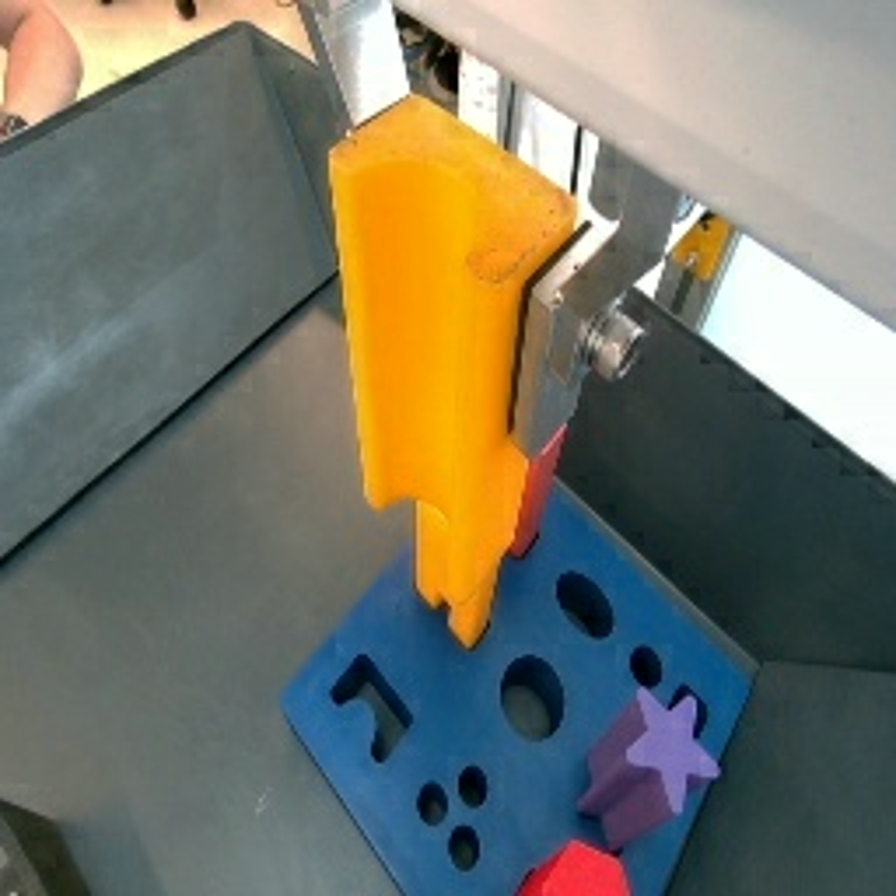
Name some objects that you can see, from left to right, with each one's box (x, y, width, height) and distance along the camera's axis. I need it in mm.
- blue shape sorting board: [284, 486, 468, 410], 346 mm
- red block: [508, 427, 59, 129], 348 mm
- purple star block: [578, 690, 143, 160], 253 mm

